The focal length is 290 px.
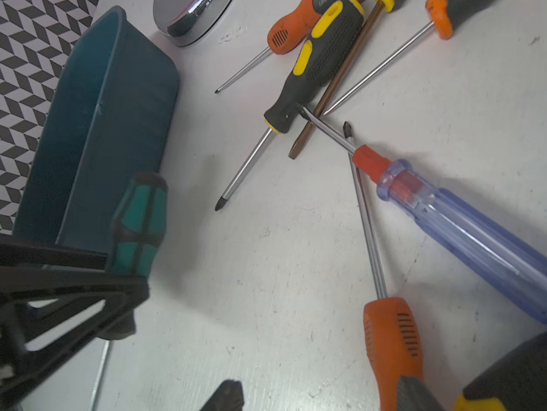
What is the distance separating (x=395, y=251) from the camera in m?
0.13

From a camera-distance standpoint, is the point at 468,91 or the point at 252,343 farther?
the point at 252,343

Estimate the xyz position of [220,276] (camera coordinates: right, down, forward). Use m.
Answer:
(-0.035, 0.047, 0.205)

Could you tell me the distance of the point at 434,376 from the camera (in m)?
0.11

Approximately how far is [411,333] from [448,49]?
127mm

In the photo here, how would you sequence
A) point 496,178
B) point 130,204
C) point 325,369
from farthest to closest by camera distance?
point 130,204, point 325,369, point 496,178

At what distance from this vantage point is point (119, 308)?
189 millimetres

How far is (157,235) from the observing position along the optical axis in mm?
205

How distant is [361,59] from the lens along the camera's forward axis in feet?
0.57

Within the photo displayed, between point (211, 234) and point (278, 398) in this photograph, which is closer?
point (278, 398)

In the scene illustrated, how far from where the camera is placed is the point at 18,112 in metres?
0.56

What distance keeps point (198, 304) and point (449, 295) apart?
0.16 meters

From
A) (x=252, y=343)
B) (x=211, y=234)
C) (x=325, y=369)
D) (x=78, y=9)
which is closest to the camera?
(x=325, y=369)

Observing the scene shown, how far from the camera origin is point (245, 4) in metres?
0.28

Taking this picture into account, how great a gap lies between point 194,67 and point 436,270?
28.3 centimetres

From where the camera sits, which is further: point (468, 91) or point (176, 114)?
point (176, 114)

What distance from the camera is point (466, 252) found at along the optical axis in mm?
103

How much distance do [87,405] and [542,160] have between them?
14.68 inches

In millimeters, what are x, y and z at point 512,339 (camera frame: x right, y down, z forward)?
(87, 45, 97)

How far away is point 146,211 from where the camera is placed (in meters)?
0.20

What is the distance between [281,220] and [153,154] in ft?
0.51

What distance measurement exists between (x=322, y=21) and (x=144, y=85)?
6.88 inches

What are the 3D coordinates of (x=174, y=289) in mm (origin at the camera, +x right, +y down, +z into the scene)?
(-76, 63, 235)
